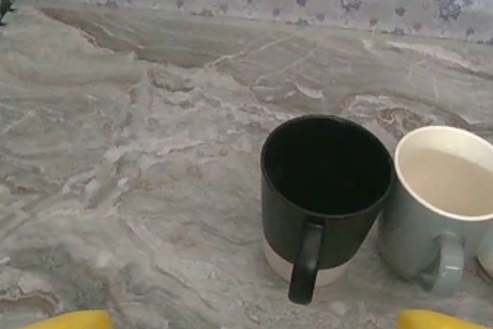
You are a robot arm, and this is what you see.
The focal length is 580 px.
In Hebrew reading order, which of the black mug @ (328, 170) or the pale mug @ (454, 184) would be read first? the pale mug
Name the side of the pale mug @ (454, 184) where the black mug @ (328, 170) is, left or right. left
